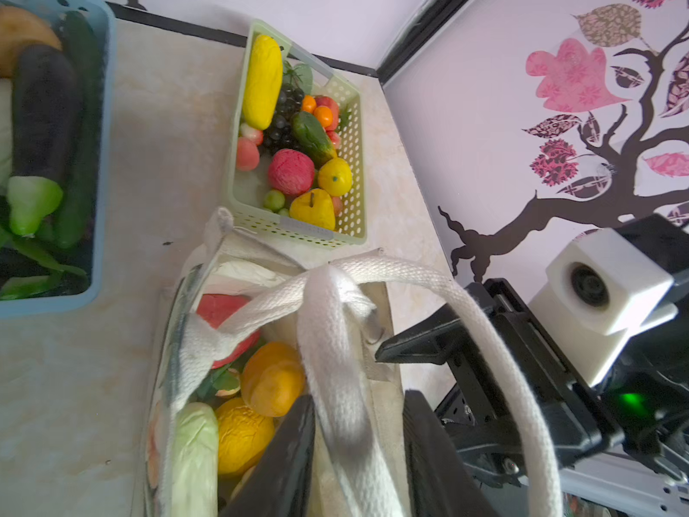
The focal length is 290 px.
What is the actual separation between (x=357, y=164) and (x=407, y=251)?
0.228 meters

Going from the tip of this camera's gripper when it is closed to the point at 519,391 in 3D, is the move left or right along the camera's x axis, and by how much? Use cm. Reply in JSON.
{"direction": "right", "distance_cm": 7.2}

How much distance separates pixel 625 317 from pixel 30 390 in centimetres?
42.5

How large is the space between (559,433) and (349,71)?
0.758 m

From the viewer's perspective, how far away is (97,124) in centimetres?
27.4

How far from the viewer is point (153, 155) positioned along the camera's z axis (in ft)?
1.212

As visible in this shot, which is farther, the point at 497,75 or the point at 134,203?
the point at 497,75

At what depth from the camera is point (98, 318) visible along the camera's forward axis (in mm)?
305

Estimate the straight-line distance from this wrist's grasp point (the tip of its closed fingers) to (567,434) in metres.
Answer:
0.115

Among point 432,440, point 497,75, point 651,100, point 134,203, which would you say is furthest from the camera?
point 497,75

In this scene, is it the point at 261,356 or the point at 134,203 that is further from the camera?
the point at 134,203

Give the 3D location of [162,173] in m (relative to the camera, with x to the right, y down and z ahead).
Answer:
(-0.228, -0.101, 0.371)

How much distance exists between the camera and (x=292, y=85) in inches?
17.87

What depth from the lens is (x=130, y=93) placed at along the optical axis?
36.9 cm

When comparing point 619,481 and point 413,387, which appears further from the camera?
point 413,387

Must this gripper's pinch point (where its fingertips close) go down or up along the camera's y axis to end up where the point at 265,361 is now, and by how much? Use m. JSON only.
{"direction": "down", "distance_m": 0.049}

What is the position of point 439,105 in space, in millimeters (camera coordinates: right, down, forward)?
(241, -362, 703)

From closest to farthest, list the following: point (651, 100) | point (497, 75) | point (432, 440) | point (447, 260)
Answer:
point (432, 440) → point (651, 100) → point (497, 75) → point (447, 260)

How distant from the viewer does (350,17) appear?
0.589 m

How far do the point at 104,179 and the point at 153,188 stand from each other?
10.1 cm

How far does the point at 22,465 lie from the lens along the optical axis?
0.258 metres

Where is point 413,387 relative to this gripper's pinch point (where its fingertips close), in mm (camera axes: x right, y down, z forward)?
(127, 177, 449)

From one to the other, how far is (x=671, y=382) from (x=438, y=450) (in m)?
0.236

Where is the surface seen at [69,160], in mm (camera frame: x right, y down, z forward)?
(-231, -77, 251)

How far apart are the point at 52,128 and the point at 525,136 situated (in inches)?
28.60

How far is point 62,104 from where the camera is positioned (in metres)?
0.247

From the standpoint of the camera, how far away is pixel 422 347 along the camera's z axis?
199 millimetres
